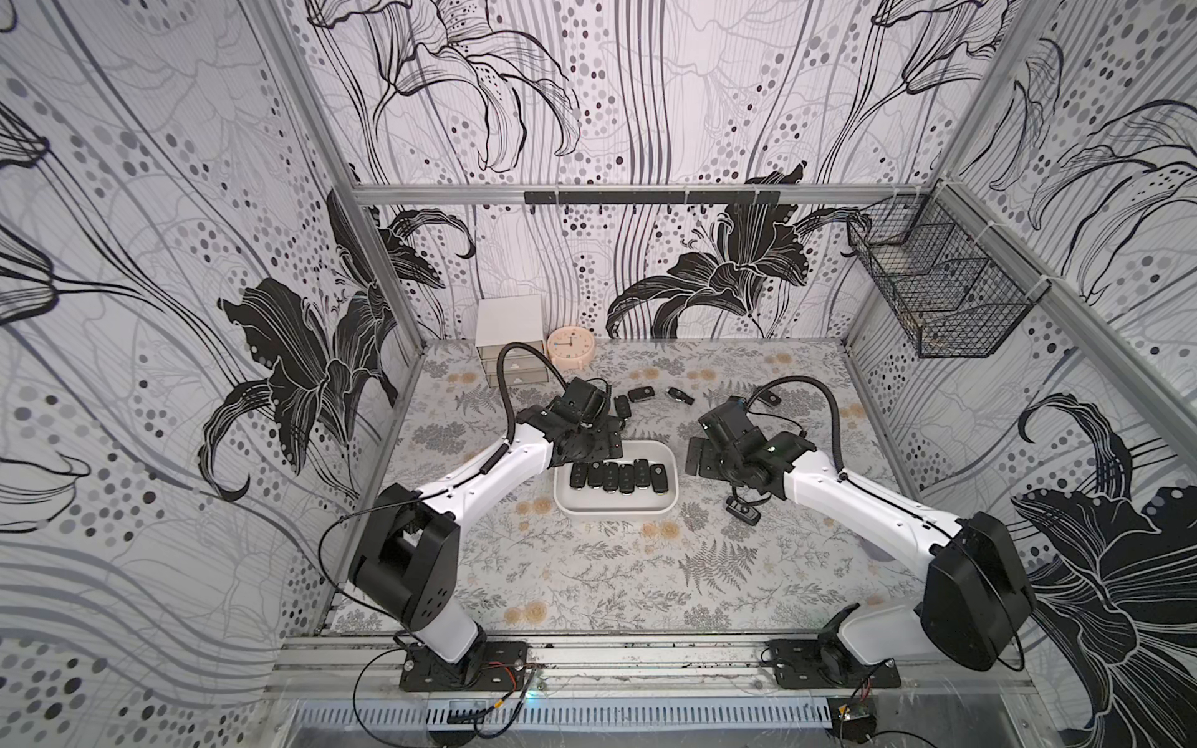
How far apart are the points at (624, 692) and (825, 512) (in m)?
0.451
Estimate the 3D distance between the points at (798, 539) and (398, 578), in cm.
73.6
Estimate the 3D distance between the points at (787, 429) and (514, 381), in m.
0.657
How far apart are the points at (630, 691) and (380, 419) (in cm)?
79.8
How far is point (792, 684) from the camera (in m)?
0.731
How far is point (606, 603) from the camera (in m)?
0.819
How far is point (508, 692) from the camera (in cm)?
72.2
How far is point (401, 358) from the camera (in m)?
1.204
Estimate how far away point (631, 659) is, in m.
0.763
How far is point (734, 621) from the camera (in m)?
0.798
